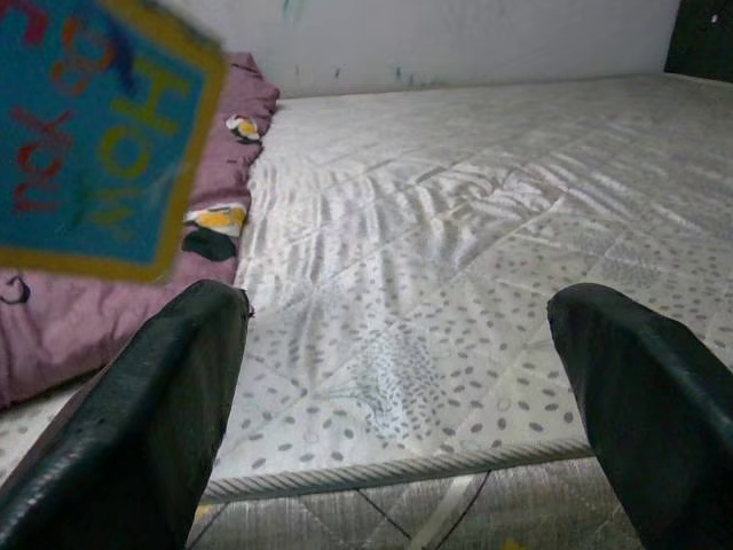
distance from camera to the spot at pixel (348, 452) (inches)? The depth is 11 in.
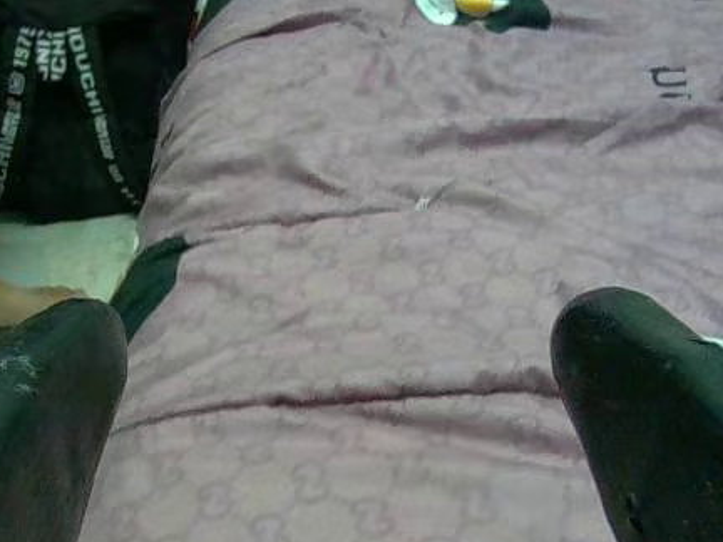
distance from camera to the spot at pixel (208, 325) (inches)? The depth is 12 in.
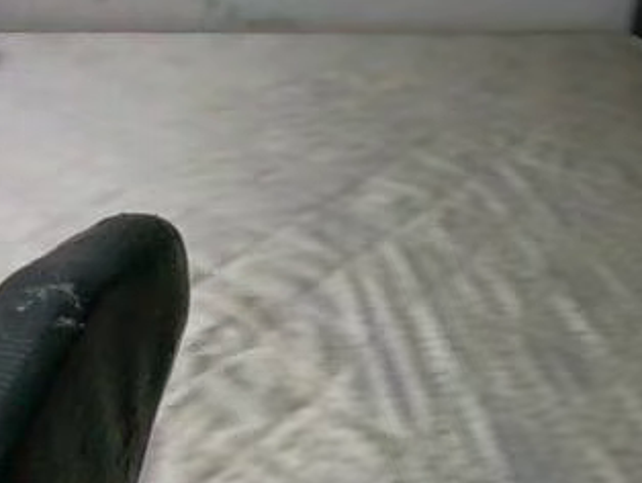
distance from camera to the spot at pixel (544, 199) (inches)? The depth is 40 in.
